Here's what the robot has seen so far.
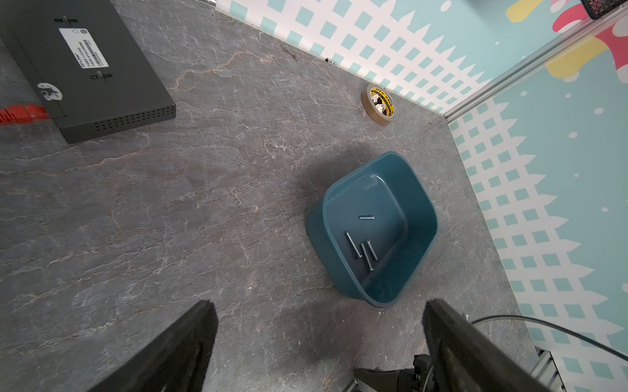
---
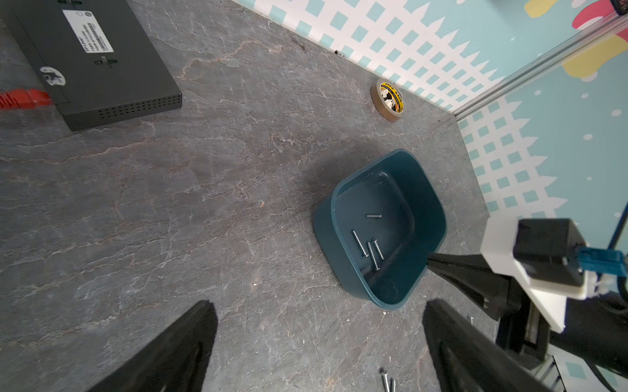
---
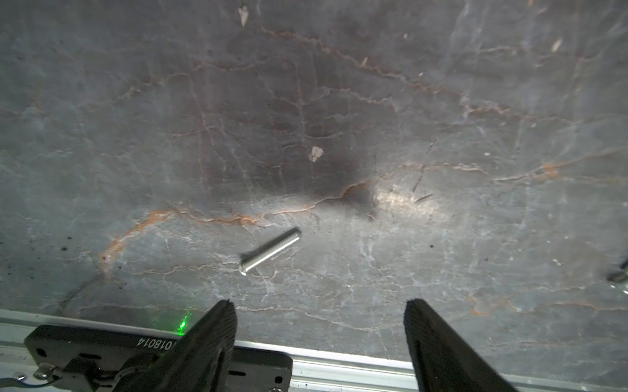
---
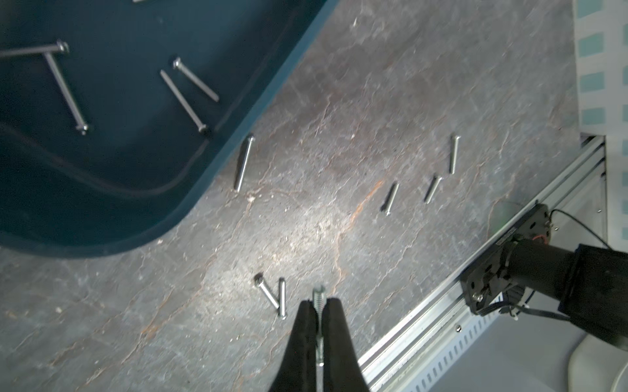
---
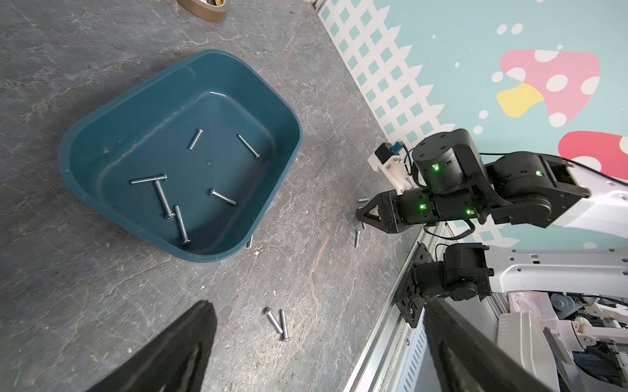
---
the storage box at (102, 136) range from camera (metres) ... 0.196
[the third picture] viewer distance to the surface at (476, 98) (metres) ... 0.095
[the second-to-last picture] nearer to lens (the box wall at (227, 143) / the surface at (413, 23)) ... box wall at (227, 143)
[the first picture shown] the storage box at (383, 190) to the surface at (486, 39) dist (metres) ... 0.503
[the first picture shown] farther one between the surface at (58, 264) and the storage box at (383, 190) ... storage box at (383, 190)
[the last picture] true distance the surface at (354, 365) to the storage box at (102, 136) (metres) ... 0.407
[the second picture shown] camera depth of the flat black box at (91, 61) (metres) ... 0.204
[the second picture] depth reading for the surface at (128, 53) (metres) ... 0.224
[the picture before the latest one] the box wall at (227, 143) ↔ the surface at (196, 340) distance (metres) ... 0.165
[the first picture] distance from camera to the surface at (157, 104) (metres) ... 0.241
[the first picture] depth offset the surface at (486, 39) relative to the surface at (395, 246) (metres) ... 0.171
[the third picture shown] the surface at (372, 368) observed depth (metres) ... 0.182
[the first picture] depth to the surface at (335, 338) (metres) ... 0.284
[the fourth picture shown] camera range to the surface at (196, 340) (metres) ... 0.180
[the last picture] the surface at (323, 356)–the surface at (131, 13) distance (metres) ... 0.513
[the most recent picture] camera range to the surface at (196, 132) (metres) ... 0.293
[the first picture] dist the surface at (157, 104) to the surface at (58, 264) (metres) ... 0.162
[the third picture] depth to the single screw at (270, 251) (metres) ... 0.128
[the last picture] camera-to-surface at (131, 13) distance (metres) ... 0.297
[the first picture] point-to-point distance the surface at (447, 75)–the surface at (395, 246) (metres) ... 0.556
